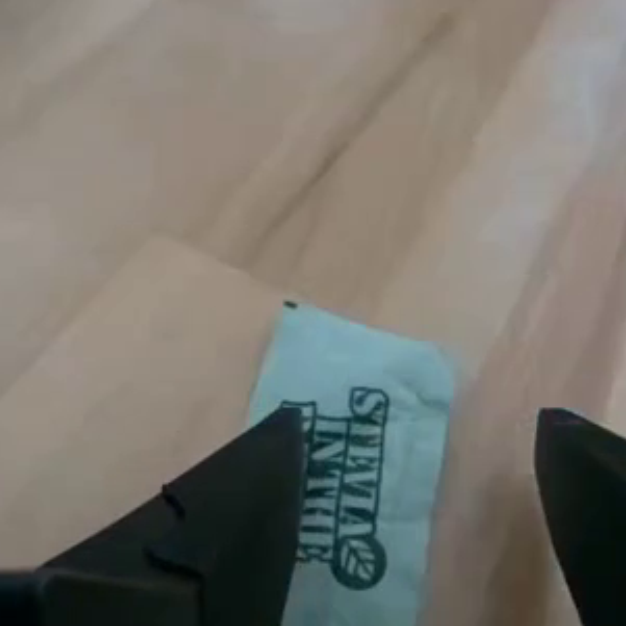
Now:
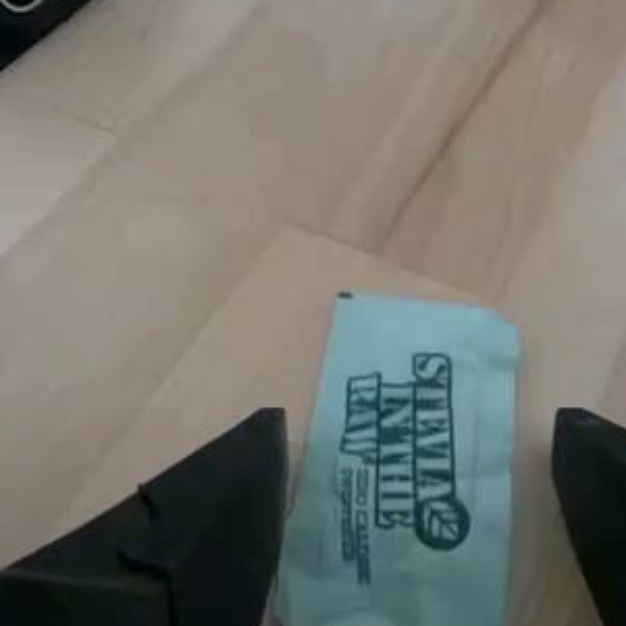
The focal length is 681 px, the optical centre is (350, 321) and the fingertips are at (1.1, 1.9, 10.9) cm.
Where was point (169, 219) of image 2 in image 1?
[25, 220]
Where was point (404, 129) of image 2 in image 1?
[285, 148]
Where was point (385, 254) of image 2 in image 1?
[255, 271]
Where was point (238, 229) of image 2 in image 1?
[103, 237]
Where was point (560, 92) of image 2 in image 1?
[442, 124]
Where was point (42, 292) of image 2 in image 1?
out of view
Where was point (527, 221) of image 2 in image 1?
[400, 244]
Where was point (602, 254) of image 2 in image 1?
[469, 280]
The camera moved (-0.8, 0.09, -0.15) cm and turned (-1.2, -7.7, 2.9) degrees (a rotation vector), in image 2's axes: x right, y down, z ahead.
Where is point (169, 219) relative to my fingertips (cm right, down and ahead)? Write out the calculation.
Match in image 1: (25, 220)
Lens distortion: small
Corrected for the turn = (25, 220) rotated by (1.2, 7.7, -2.9) degrees = (126, 225)
Shift in x = 126 - 169 = -43 px
Pixels from centre = 126 - 350 = -224 px
Depth = (focal length × move right - pixels from centre × move ahead) / shift = (681 × (-0.8) - (-224) × (-0.15)) / (-43) = (-544.8 - 33.6) / (-43) = -578.4 / (-43) = 13.5 cm
Right of the camera = (x - centre x) × depth / focal length = (169 - 350) × 13.5 / 681 = -3.6 cm
Down from the camera = (y - centre y) × depth / focal length = (219 - 321) × 13.5 / 681 = -2.0 cm
Offset = (right, down, depth) - fingertips = (-3.6, -2.0, 13.5) - (1.1, 1.9, 10.9) = (-4.7, -3.9, 2.6) cm
Between the fingers? no
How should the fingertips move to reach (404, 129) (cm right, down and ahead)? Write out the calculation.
Match in image 1: (285, 148)
Lens distortion: small
Corrected for the turn = (285, 148) rotated by (1.2, 7.7, -2.9) degrees = (368, 135)
Shift in x = 368 - 404 = -36 px
Pixels from centre = 368 - 350 = 18 px
Depth = (focal length × move right - pixels from centre × move ahead) / shift = (681 × (-0.8) - 18 × (-0.15)) / (-36) = (-544.8 - (-2.7)) / (-36) = -542.1 / (-36) = 15.1 cm
Right of the camera = (x - centre x) × depth / focal length = (404 - 350) × 15.1 / 681 = 1.2 cm
Down from the camera = (y - centre y) × depth / focal length = (129 - 321) × 15.1 / 681 = -4.3 cm
Offset = (right, down, depth) - fingertips = (1.2, -4.3, 15.1) - (1.1, 1.9, 10.9) = (0.1, -6.2, 4.2) cm
Between the fingers? no
